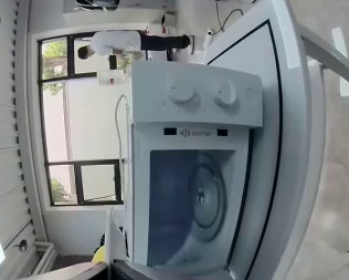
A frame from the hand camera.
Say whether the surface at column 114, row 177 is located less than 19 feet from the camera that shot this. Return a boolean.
true
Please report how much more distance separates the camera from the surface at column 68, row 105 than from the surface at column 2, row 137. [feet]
3.7
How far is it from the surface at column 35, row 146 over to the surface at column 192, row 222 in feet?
10.7
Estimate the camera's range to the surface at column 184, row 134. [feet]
1.1
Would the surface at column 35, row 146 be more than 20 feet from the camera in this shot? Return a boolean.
false
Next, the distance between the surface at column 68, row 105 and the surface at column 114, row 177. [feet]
5.7
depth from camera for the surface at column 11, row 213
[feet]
5.6
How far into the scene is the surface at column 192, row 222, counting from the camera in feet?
1.7
